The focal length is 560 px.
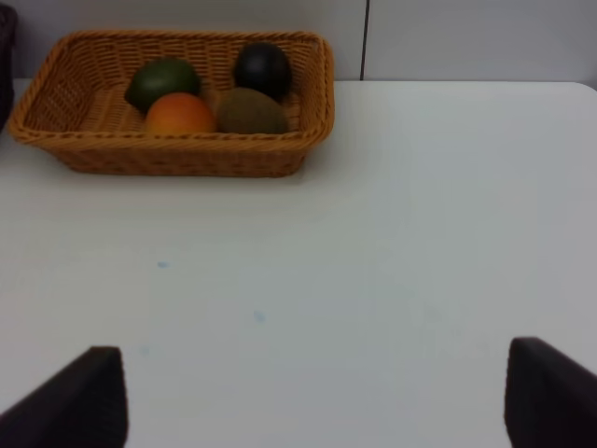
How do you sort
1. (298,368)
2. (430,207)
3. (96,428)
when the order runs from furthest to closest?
(430,207), (298,368), (96,428)

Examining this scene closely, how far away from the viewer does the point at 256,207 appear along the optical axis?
1.566ft

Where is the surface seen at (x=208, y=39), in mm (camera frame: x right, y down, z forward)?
(-88, -187, 562)

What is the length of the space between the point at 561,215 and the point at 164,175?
0.34 m

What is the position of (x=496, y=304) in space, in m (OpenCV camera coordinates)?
(0.143, 0.055, 0.405)

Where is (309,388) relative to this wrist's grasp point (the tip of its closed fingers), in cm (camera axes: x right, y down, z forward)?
(0.3, 7.2, 24.1)

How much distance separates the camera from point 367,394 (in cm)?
35.7

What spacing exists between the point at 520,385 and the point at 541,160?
0.44m

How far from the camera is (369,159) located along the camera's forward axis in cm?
52.0

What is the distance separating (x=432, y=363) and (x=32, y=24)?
0.52m

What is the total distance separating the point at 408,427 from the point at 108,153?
0.31 metres

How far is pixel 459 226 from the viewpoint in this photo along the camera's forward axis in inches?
18.07

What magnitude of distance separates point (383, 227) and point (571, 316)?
150mm

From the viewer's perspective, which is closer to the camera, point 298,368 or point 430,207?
point 298,368

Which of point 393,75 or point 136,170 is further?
point 393,75

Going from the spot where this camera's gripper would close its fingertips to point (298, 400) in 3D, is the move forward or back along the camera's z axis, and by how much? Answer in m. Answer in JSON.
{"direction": "forward", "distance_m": 0.235}

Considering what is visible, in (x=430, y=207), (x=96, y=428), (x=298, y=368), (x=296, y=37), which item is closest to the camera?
(x=96, y=428)

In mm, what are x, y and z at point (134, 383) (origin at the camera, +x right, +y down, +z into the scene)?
(-104, 100, 365)

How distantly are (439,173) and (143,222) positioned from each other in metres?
0.26

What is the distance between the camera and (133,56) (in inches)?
22.60

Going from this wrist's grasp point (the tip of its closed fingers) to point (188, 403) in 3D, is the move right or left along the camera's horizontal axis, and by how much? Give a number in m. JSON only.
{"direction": "left", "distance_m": 0.072}

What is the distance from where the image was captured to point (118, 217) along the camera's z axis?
471mm

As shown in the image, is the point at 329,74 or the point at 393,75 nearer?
the point at 329,74

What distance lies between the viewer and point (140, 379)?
0.37 m

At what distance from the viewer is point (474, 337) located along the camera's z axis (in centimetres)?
38.6

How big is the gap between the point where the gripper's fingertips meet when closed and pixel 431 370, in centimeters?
27.0

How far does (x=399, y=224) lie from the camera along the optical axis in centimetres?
46.1
